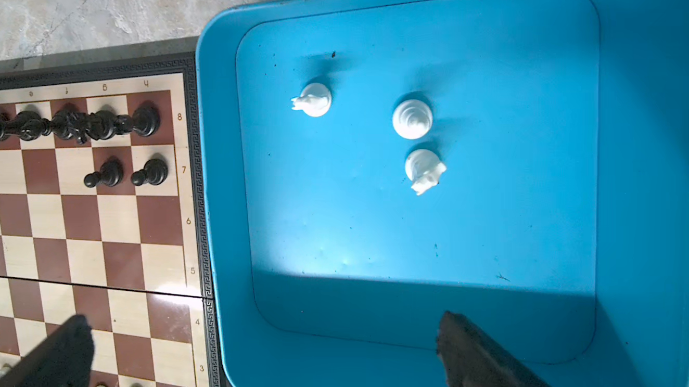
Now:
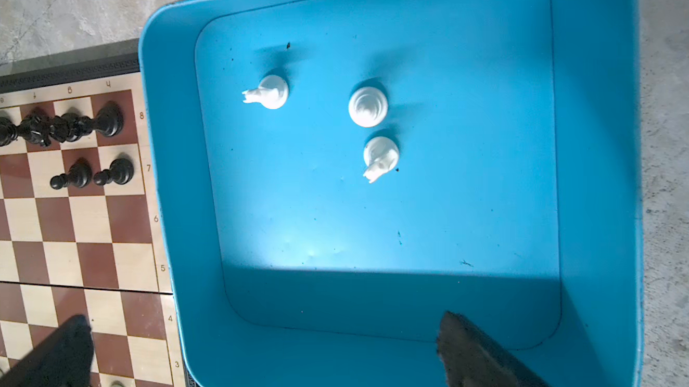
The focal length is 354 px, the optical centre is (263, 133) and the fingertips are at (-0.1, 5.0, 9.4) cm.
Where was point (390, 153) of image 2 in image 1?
[439, 167]
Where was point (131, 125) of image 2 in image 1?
[168, 125]
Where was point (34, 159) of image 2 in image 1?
[62, 155]
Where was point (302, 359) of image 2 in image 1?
[336, 367]
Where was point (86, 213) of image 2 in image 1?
[114, 212]
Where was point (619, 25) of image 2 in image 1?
[687, 55]
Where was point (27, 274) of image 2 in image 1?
[47, 272]
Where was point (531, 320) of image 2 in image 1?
[563, 335]
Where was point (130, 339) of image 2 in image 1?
[153, 342]
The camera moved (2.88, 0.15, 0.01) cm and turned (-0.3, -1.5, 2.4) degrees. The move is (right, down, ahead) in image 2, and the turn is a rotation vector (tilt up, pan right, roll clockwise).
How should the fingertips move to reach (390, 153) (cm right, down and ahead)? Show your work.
Match in image 1: (439, 167)
Lens distortion: small
Without the rotation = (439, 167) rotated by (0.3, 1.5, -2.4) degrees = (452, 158)
Disparity in x = 452 - 390 = 62 px
Pixels from centre = 452 - 263 = 189 px
Depth = (focal length * move right - pixels from centre * move ahead) / disparity = (354 * 2.88 - 189 * 0.01) / 62 = (1019.52 - 1.89) / 62 = 1017.63 / 62 = 16.4 cm
Right of the camera = (x - centre x) * depth / focal length = (390 - 263) * 16.4 / 354 = 5.9 cm
Down from the camera = (y - centre y) * depth / focal length = (153 - 133) * 16.4 / 354 = 0.9 cm
From the fingertips = (right, down, depth) - fingertips = (5.9, 0.9, 16.4) - (-0.1, 5.0, 9.4) = (6.0, -4.1, 7.0) cm
Between the fingers? no
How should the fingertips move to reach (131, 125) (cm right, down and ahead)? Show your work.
Match in image 1: (168, 125)
Lens distortion: small
Without the rotation = (168, 125) rotated by (0.3, 1.5, -2.4) degrees = (178, 127)
Disparity in x = 178 - 131 = 47 px
Pixels from centre = 178 - 263 = -85 px
Depth = (focal length * move right - pixels from centre * move ahead) / disparity = (354 * 2.88 - (-85) * 0.01) / 47 = (1019.52 - (-0.85)) / 47 = 1020.37 / 47 = 21.7 cm
Right of the camera = (x - centre x) * depth / focal length = (131 - 263) * 21.7 / 354 = -8.1 cm
Down from the camera = (y - centre y) * depth / focal length = (125 - 133) * 21.7 / 354 = -0.5 cm
From the fingertips = (right, down, depth) - fingertips = (-8.1, -0.5, 21.7) - (-0.1, 5.0, 9.4) = (-8.0, -5.5, 12.3) cm
Between the fingers? no
